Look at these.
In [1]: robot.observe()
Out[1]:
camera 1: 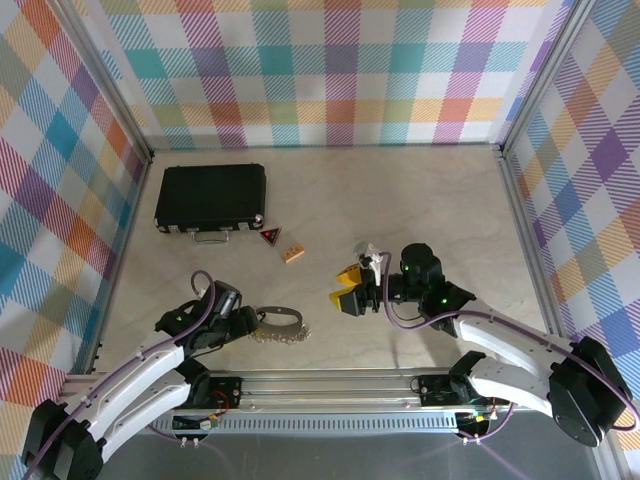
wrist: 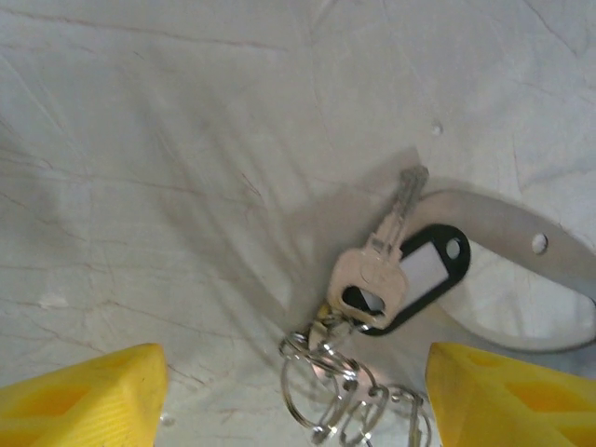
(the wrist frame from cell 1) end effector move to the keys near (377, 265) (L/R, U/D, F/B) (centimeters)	right 2.7, up 0.8, forward 3.3
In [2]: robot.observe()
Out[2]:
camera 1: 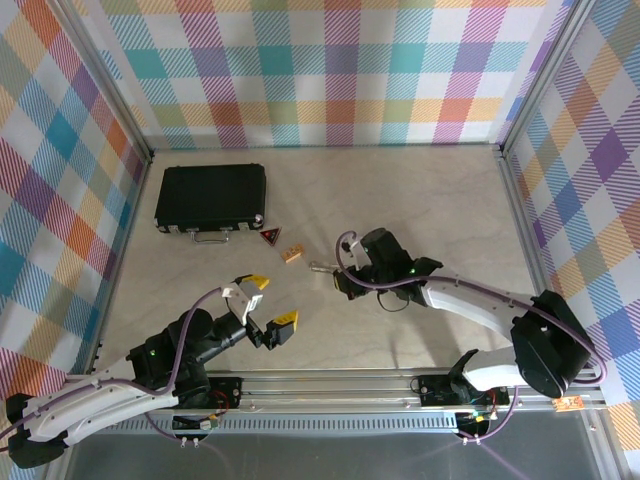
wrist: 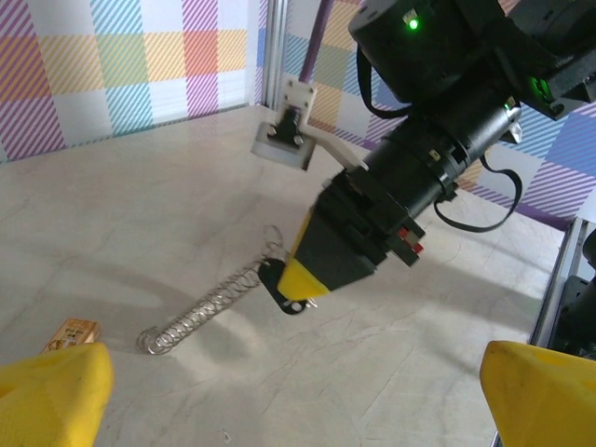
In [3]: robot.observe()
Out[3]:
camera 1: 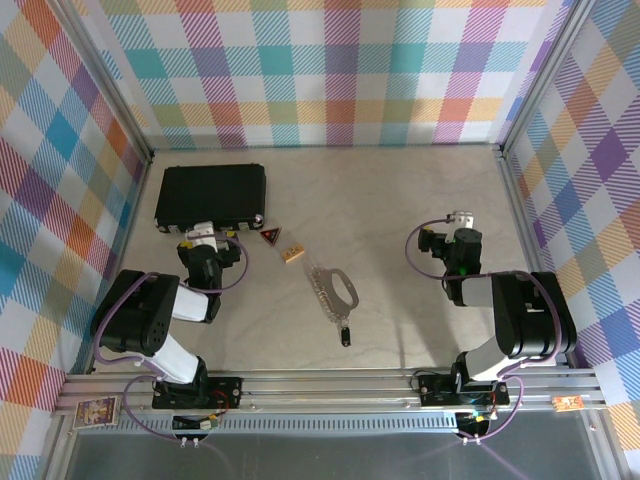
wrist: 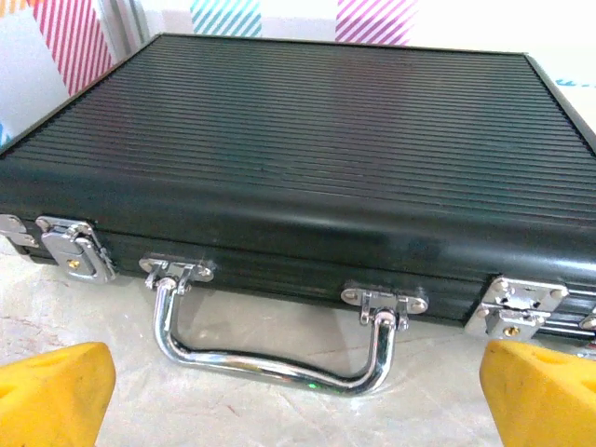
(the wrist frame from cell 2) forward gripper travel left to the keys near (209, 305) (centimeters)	18.4
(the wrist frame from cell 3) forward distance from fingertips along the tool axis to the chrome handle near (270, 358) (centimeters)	4.8
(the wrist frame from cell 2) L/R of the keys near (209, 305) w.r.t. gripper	left
